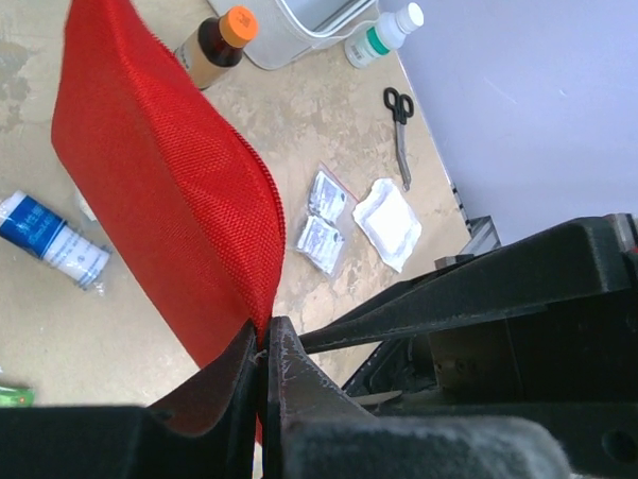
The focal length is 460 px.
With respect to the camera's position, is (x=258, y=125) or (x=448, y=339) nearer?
(x=448, y=339)

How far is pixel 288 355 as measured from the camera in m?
0.108

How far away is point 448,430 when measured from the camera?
0.111ft

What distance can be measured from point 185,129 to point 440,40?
2.148 feet

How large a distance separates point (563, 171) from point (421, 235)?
0.225 metres

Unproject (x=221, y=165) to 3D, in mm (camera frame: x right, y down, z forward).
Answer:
(-31, -23, 141)

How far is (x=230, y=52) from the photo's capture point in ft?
1.286

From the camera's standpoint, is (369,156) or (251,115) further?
(369,156)

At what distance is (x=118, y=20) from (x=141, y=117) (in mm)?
33

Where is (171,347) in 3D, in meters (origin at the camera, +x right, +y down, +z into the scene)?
(-0.132, 0.097, 0.398)

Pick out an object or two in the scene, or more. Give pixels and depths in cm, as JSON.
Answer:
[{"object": "red pouch", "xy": [168, 191], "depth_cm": 13.9}]

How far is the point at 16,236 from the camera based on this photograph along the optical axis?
0.309 m

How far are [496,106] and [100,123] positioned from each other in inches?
25.87

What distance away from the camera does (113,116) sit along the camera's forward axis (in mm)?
146

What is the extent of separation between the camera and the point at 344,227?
22.25 inches

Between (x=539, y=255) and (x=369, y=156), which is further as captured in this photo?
(x=369, y=156)

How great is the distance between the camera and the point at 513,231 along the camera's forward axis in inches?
30.90

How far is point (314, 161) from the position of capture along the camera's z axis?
0.546 metres
